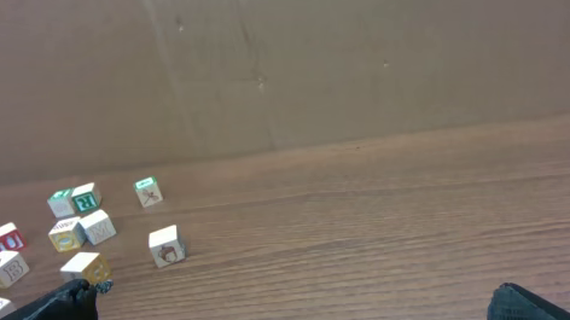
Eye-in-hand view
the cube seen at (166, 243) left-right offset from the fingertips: 14.8 cm to the left
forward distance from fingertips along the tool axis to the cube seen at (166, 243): 26.9 cm
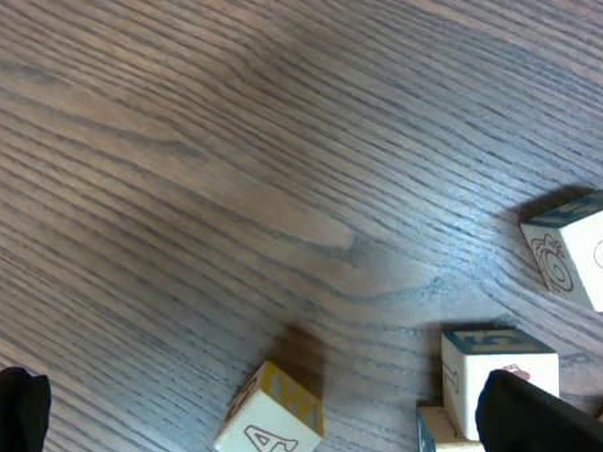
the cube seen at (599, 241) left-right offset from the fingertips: 11.3 cm to the right
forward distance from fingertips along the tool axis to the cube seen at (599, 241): 5.3 cm
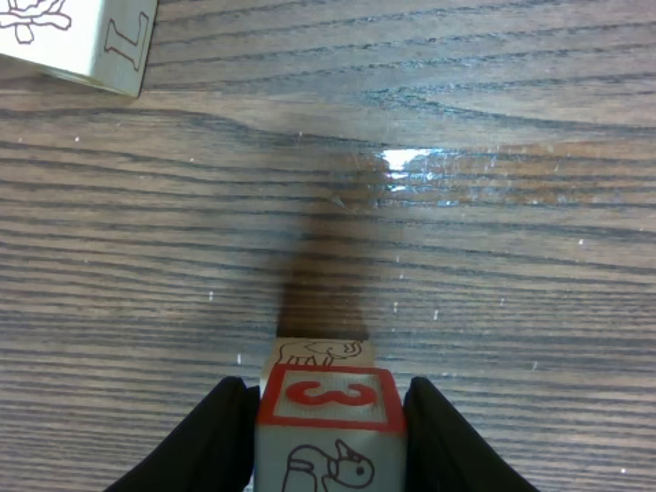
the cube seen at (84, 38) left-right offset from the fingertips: 5.6 cm to the left
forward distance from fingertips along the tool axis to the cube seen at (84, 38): 4.8 cm
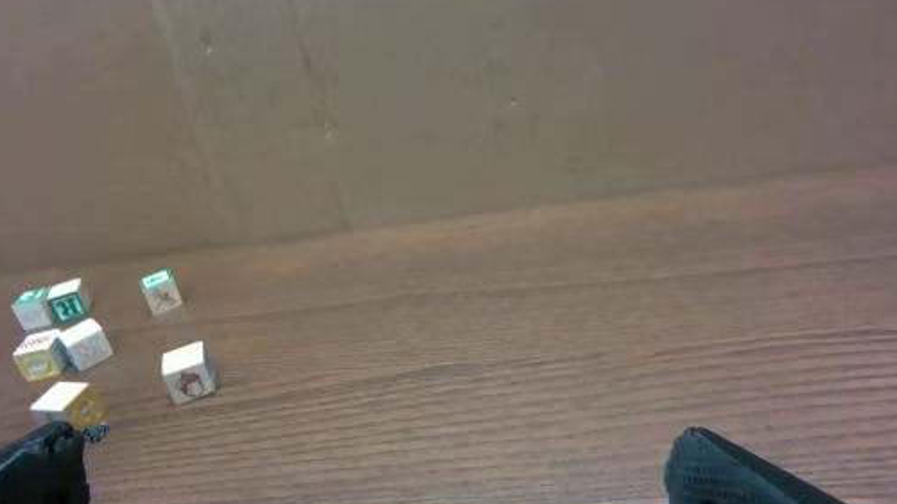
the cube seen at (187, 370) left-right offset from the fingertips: 14.8 cm to the left
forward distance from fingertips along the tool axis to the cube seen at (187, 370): 26.9 cm
